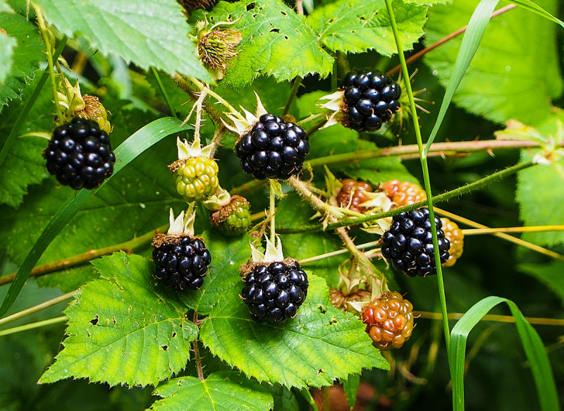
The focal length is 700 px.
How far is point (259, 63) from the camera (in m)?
0.213
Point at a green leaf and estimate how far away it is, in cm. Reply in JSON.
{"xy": [292, 342], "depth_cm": 20.3}
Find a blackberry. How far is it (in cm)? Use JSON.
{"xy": [273, 149], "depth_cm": 19.0}
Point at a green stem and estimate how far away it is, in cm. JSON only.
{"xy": [411, 206], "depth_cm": 19.6}
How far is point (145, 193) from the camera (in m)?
0.253
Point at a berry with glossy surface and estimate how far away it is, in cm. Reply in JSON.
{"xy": [80, 154], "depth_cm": 16.9}
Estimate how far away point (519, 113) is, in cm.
29.1
